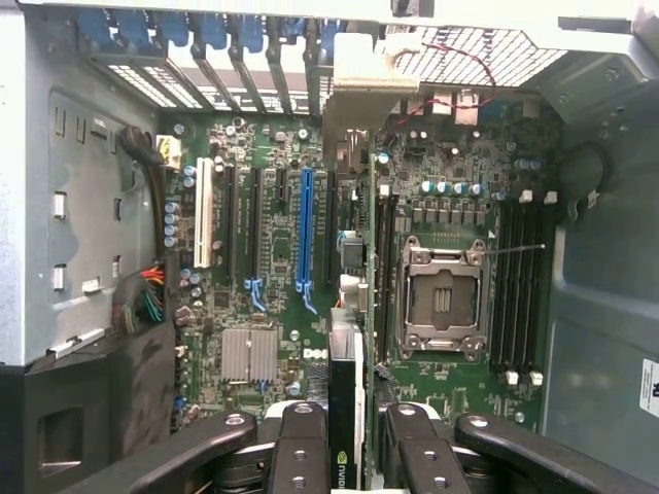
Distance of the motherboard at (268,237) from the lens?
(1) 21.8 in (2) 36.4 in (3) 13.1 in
3

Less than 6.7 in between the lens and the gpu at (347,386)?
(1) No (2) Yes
2

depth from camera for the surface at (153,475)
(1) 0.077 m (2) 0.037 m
1

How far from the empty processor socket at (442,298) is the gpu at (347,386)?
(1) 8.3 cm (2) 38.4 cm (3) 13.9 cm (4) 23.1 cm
4

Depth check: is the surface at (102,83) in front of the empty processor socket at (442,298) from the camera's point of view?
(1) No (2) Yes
2

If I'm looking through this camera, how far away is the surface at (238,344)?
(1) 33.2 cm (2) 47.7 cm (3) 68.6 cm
1

